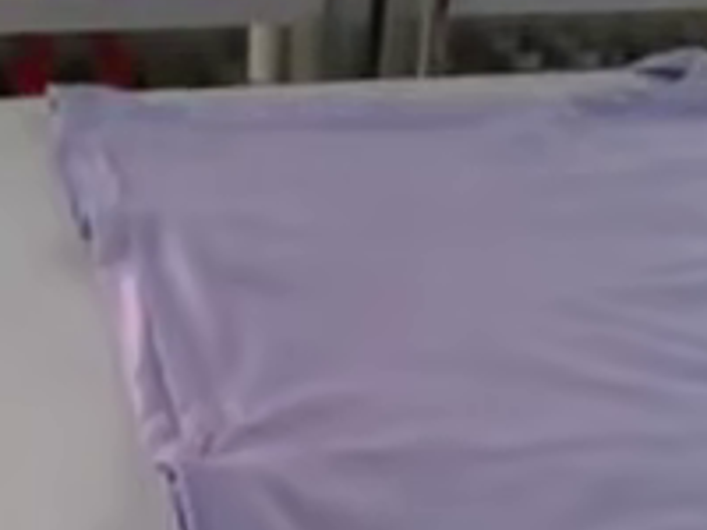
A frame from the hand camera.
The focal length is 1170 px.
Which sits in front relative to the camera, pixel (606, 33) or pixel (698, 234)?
pixel (698, 234)
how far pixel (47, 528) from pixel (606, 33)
1.290 metres
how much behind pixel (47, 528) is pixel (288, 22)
0.942 metres
